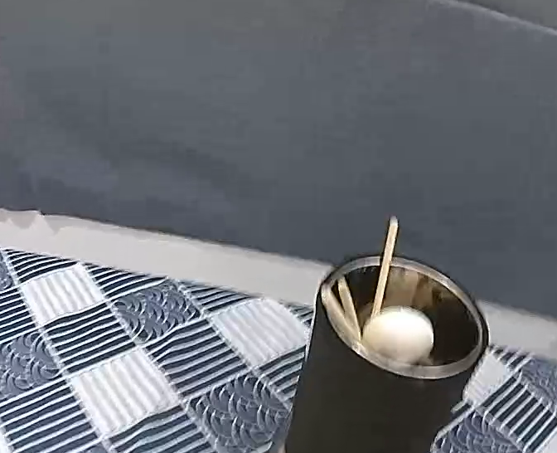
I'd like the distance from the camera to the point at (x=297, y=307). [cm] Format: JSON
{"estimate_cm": 51.9}
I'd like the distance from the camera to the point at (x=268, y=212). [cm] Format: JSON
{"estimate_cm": 54.7}
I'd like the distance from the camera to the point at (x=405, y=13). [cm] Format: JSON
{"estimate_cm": 41.1}
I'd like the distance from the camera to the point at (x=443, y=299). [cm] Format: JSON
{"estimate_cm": 32.0}
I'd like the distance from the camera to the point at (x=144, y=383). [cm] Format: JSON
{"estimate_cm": 41.4}
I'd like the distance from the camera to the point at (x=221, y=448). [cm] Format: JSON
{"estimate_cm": 36.9}
